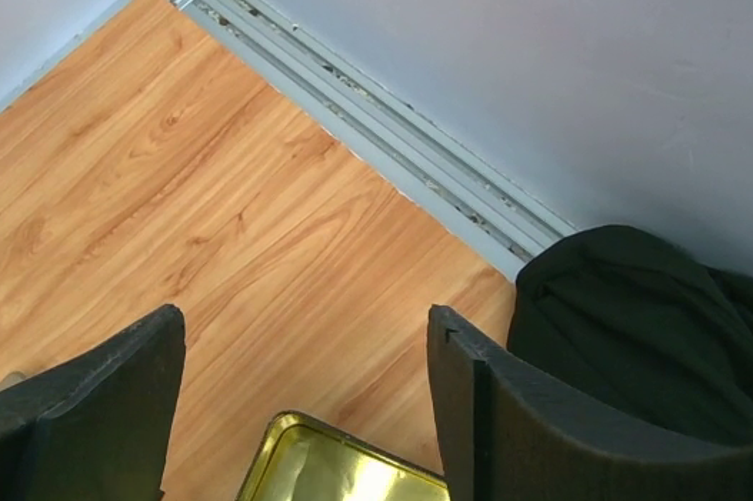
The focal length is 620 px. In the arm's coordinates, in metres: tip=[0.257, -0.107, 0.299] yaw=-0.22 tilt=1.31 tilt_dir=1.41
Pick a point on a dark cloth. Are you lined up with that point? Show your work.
Dark cloth: at (700, 317)
Where the gripper would land if it went straight down: (418, 453)
Gap right in the image ≈ 0.155 m
Gap up in the image ≈ 0.052 m
Image right, in the arm's axes = (cos(yaw), sin(yaw)) = (cos(-0.22), sin(-0.22)) = (0.976, -0.218)
Image up, in the arm's axes = (-sin(yaw), cos(yaw)) = (0.218, 0.976)
Move = gap right * image right + gap up * image up = 0.155 * (0.976, -0.218) + 0.052 * (0.218, 0.976) = (0.163, 0.017) m
New position = tip + move = (0.257, -0.107) + (0.163, 0.017) = (0.420, -0.090) m
Distance to move = sqrt(0.163^2 + 0.017^2) = 0.164 m
Lined up (within 0.02 m)? 0.164 >= 0.02, so no
